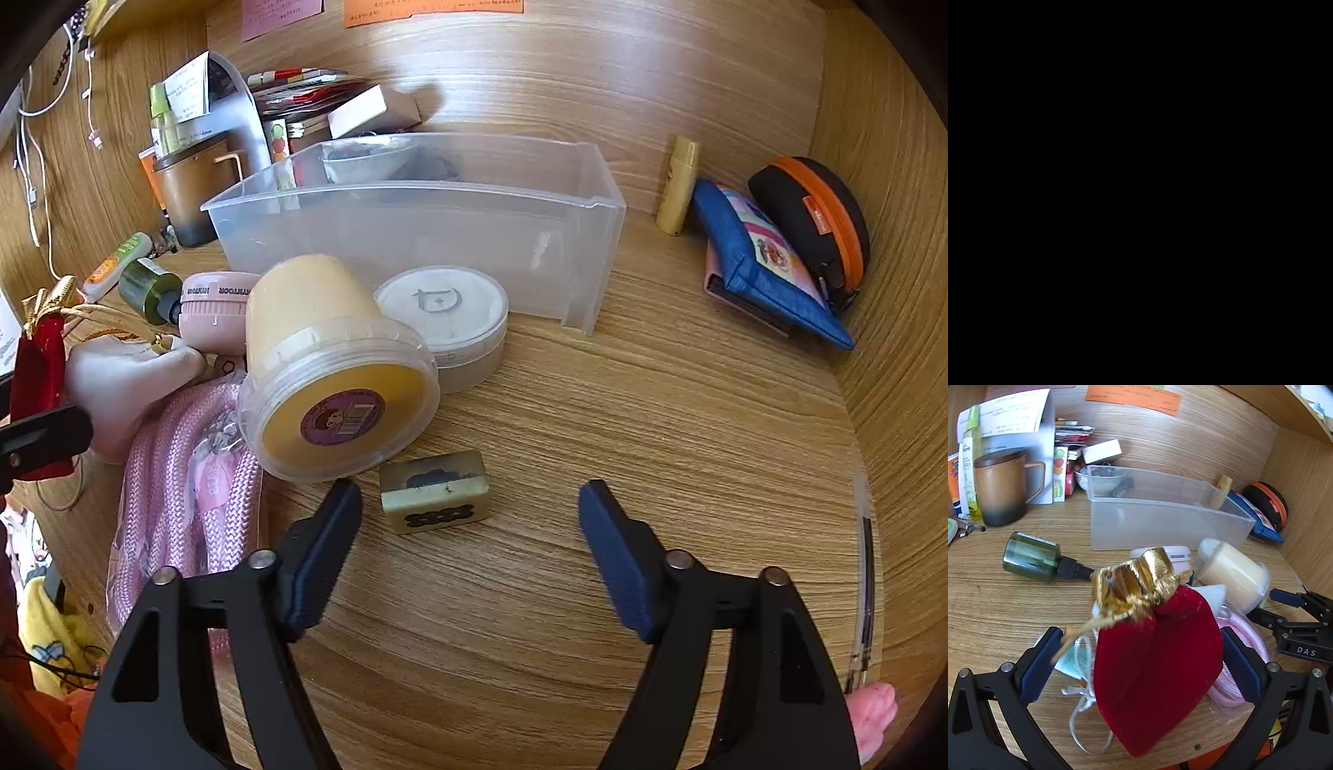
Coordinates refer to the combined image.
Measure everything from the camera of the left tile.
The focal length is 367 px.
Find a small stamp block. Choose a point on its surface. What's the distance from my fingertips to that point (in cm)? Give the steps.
Where the fingertips would meet: pixel (471, 495), depth ≈ 12.9 cm
Small stamp block: pixel (434, 496), depth ≈ 10.9 cm
Forward = object depth − fingertip depth = 10.9 − 12.9 = -2.0 cm
Right of the fingertips ≈ -1.1 cm
Down from the fingertips ≈ -0.5 cm
Straight-line distance = √(forward² + right² + down²) = √((-2.0)² + (-1.1)² + (-0.5)²) = 2.3 cm
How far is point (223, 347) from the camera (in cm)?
14.6
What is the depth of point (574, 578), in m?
0.113
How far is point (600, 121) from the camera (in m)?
0.276
